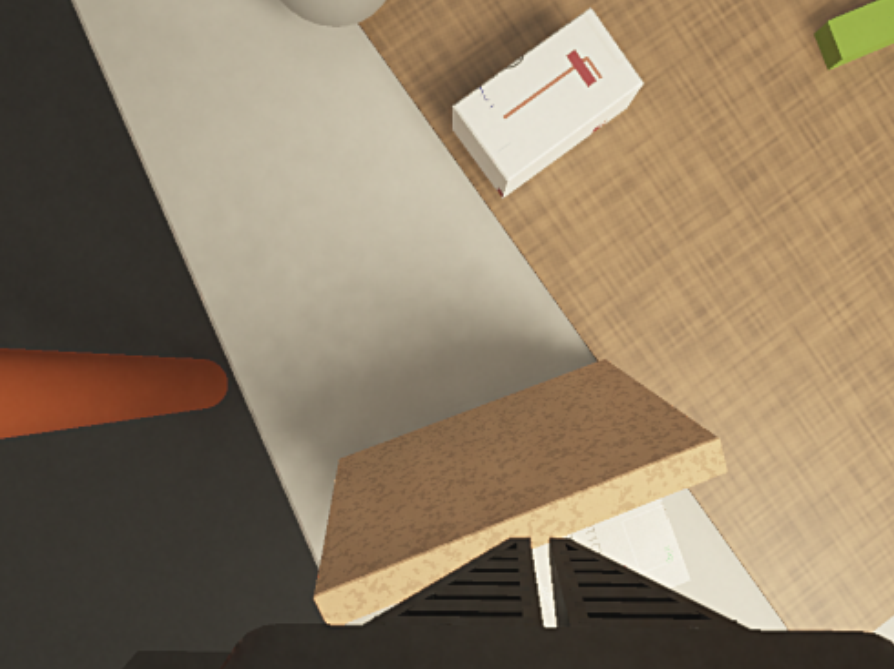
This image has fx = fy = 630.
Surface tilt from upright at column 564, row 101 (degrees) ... 90
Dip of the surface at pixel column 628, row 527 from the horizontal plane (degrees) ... 0
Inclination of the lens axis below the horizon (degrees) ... 87
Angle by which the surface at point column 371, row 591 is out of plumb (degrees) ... 75
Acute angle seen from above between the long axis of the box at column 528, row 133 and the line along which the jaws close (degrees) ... 38
